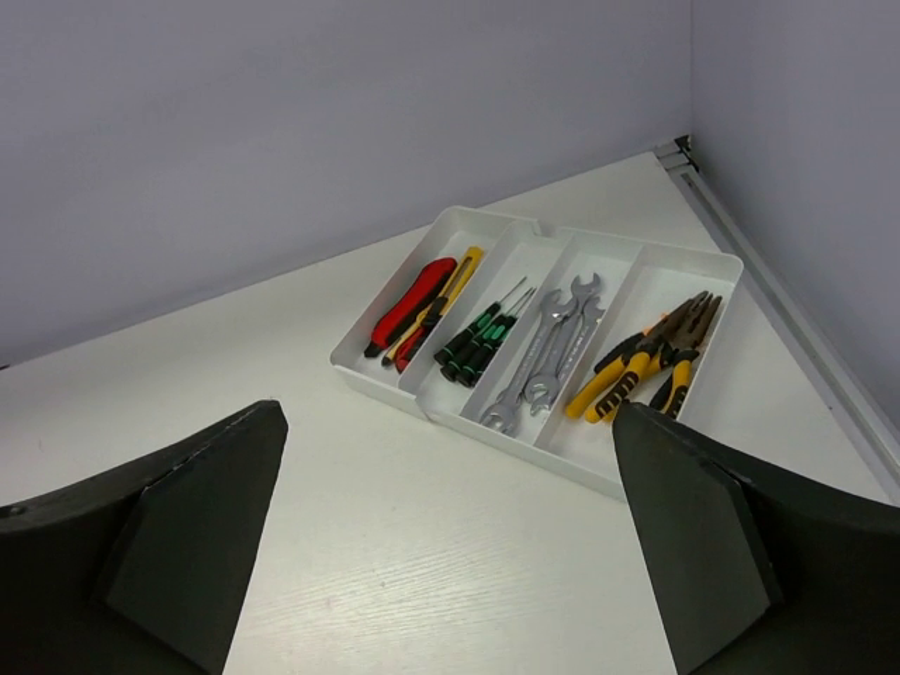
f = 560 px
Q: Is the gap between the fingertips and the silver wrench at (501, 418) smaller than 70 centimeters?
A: yes
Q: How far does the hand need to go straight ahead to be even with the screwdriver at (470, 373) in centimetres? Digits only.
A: 26.1
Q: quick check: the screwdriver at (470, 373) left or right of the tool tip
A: right
